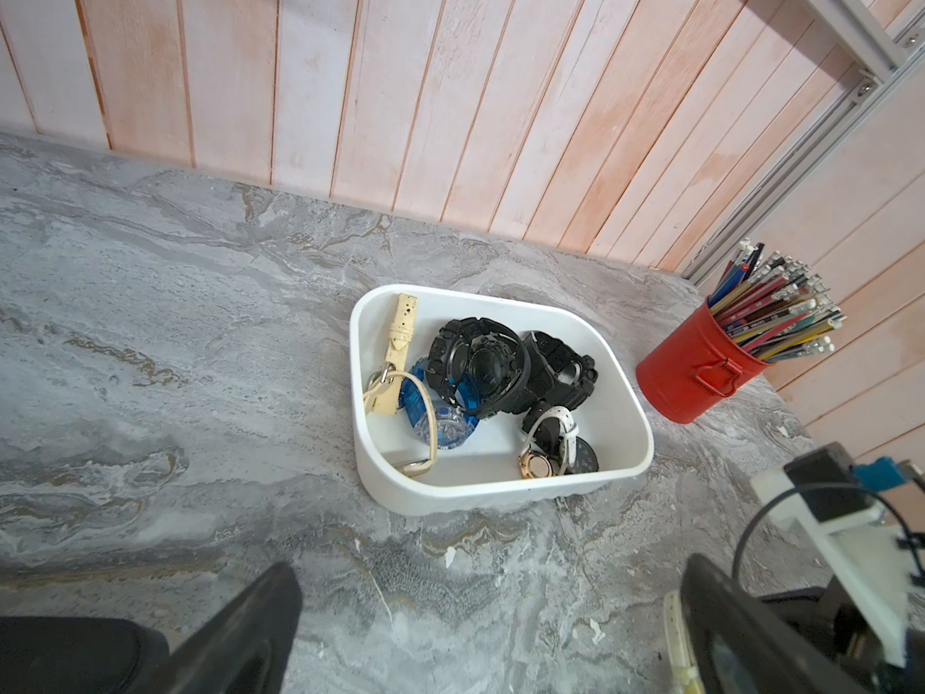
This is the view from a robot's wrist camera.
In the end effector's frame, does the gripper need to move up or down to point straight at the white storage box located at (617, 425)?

Down

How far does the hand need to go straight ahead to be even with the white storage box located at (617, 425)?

22.2 centimetres

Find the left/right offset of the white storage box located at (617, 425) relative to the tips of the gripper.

Right 11.4 centimetres

